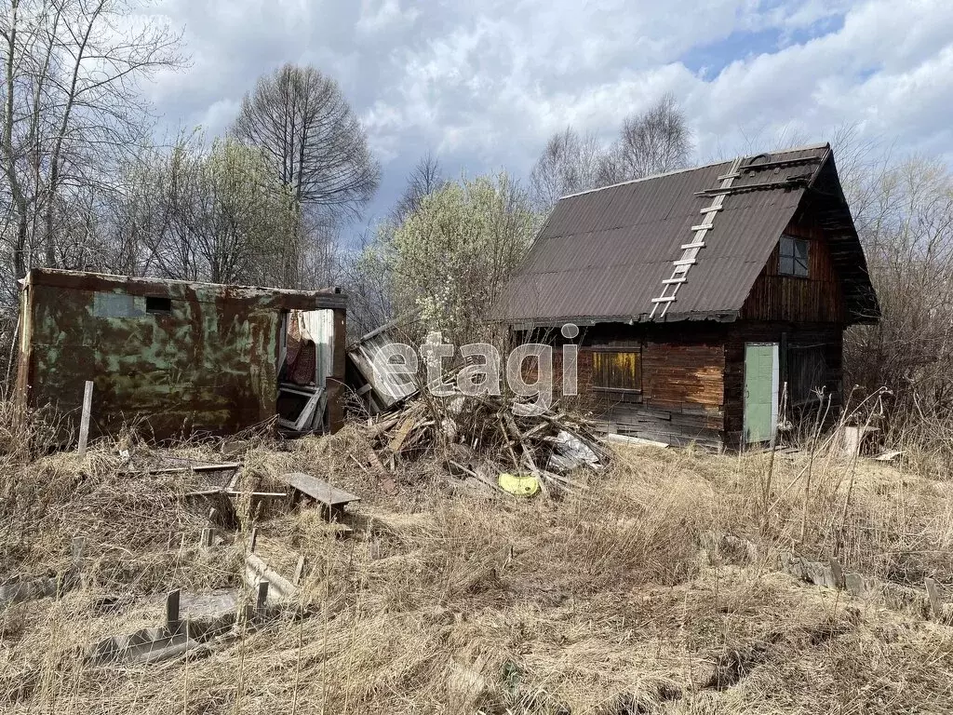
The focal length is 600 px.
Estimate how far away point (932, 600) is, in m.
4.48
